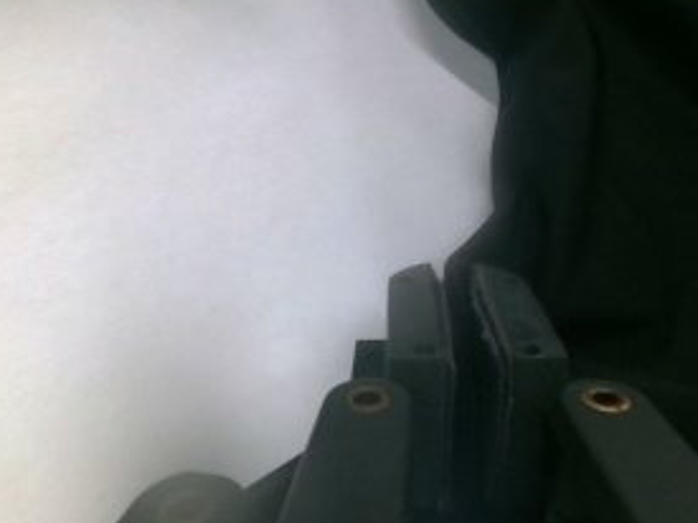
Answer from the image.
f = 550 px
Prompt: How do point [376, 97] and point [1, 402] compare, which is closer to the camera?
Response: Point [1, 402].

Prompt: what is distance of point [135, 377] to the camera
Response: 12.0 centimeters.

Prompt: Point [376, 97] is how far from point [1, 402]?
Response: 11.6 centimeters.

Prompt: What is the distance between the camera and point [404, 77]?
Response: 16.1 centimeters.

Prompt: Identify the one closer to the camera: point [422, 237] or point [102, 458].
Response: Point [102, 458].

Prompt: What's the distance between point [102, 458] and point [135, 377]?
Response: 1.7 centimeters.

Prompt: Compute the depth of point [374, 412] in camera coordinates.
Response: 6.8 centimeters.

